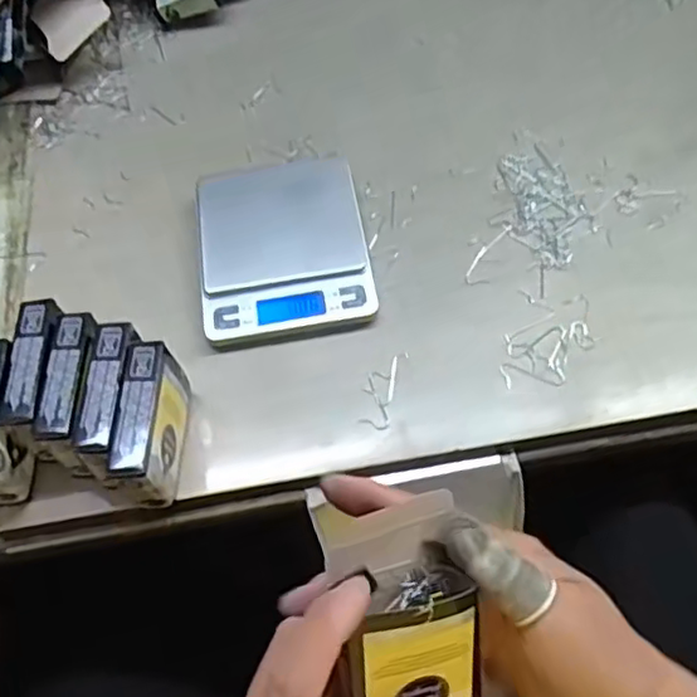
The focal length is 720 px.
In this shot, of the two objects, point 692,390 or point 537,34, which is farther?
point 537,34

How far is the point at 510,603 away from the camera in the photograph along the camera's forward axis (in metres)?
0.27

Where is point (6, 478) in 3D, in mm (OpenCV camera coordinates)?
(-176, 67, 368)

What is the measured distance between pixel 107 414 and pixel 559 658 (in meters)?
0.23

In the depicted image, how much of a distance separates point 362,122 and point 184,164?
13.2cm

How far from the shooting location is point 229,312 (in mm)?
431

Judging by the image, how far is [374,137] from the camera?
0.51 meters

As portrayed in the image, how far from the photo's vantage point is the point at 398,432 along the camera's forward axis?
39.9 cm

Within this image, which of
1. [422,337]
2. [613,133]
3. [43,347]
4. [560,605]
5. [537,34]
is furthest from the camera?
[537,34]

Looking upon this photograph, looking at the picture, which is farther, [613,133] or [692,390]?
[613,133]

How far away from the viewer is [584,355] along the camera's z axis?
414 millimetres

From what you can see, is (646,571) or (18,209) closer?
(646,571)

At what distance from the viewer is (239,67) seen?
55.2 cm

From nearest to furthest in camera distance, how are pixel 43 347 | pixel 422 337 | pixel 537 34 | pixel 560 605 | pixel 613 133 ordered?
pixel 560 605
pixel 43 347
pixel 422 337
pixel 613 133
pixel 537 34

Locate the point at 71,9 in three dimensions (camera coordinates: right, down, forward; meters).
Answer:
(-0.205, -0.251, 0.529)

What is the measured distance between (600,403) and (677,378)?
48mm

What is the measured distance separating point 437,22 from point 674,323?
0.997ft

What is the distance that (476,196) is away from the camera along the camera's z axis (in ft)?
1.56

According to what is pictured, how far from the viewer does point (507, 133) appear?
1.651 feet

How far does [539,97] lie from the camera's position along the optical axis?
1.697 ft

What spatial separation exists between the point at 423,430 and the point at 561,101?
27.6 centimetres

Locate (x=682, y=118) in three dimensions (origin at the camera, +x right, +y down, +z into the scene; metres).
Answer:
(0.233, -0.160, 0.500)

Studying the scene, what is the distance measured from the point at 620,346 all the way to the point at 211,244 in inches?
10.08
